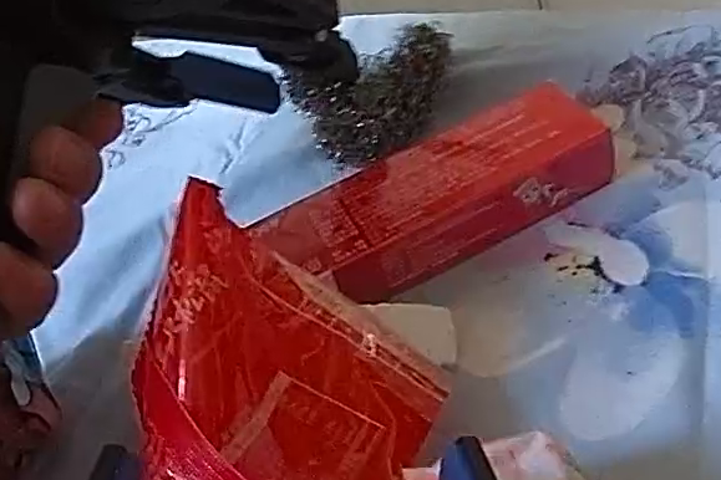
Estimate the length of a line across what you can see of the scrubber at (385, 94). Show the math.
Actual size ≈ 5.8 cm
Edges: (311, 126), (451, 66)
Size in pixels = √((451 − 311)² + (126 − 66)²) = 152 px
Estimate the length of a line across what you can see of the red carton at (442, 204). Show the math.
Actual size ≈ 4.2 cm
Edges: (413, 145), (470, 259)
Size in pixels = √((470 − 413)² + (259 − 145)²) = 127 px
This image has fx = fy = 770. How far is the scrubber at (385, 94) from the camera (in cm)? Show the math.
Distance = focal length × actual size / size in pixels = 770 × 5.8 / 152 = 29.4 cm
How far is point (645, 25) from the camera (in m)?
0.276
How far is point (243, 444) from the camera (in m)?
0.160
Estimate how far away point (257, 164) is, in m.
0.320
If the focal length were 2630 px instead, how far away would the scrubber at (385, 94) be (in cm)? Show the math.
Distance = focal length × actual size / size in pixels = 2630 × 5.8 / 152 = 100.4 cm
